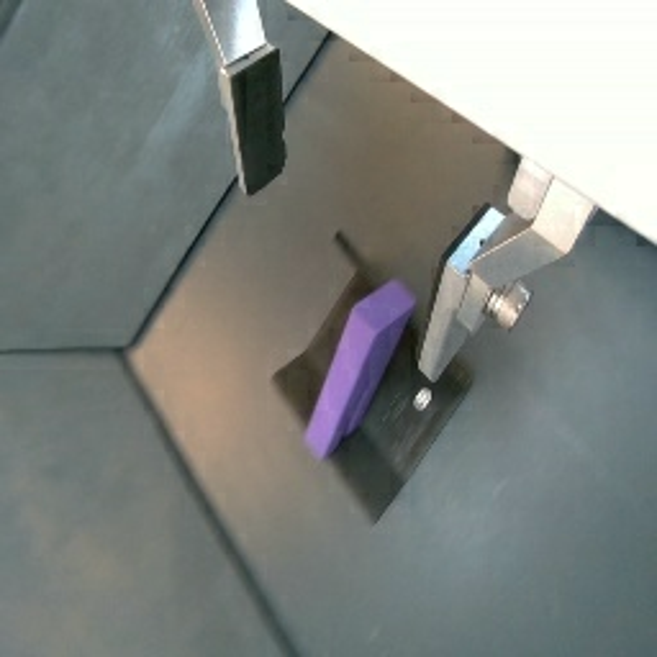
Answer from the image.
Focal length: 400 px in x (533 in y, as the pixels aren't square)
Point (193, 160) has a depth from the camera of 39.6 centimeters.
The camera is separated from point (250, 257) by 39.9 centimeters.
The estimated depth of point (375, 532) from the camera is 32.8 centimeters.
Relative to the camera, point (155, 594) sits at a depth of 32.9 centimeters.
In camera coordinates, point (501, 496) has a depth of 30.1 centimeters.
